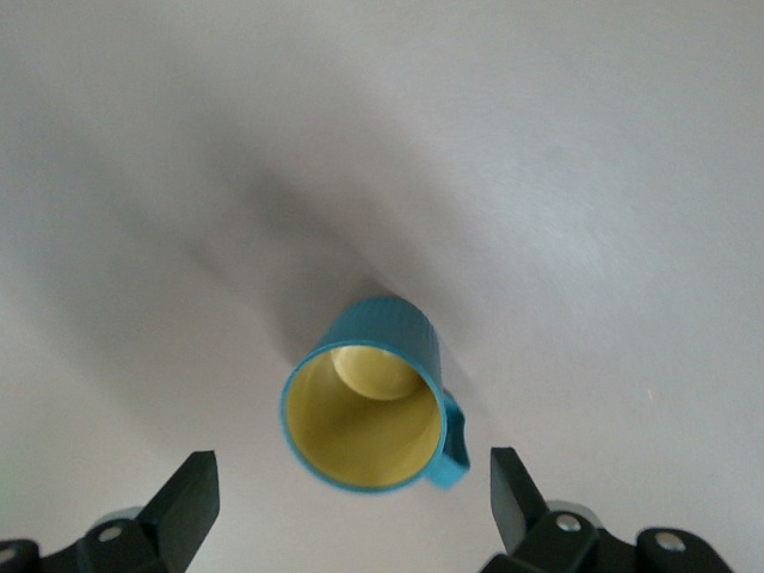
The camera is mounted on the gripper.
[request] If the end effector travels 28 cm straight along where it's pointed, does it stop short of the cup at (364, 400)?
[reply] No
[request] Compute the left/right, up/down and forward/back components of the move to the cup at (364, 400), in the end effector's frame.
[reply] Left 0.1 cm; down 2.8 cm; forward 13.1 cm
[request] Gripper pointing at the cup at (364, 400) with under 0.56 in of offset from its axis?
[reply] No
